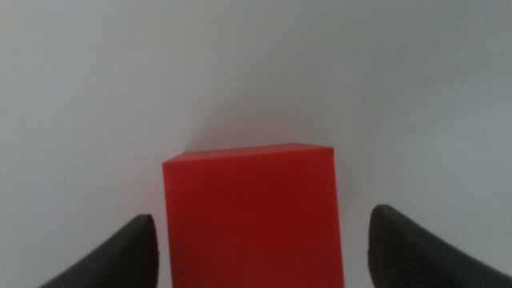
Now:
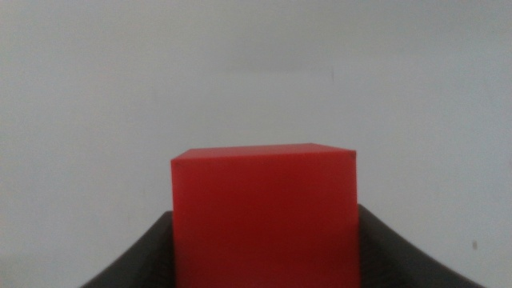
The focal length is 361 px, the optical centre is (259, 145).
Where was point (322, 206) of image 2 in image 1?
moved
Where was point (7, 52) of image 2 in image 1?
out of view
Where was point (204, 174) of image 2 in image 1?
moved
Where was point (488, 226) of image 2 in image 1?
out of view
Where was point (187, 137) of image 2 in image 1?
out of view
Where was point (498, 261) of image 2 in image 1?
out of view
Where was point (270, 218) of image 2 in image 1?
moved
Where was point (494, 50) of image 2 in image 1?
out of view
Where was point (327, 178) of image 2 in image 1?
moved
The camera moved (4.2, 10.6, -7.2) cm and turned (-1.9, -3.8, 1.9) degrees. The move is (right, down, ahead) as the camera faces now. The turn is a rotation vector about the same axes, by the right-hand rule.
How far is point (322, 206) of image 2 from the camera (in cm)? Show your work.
Match in image 1: it moved, so can't triangulate
Depth by eye ≈ 10.4 cm
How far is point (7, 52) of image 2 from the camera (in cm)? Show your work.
Match in image 1: out of view, so can't triangulate
Depth by eye ≈ 23.6 cm
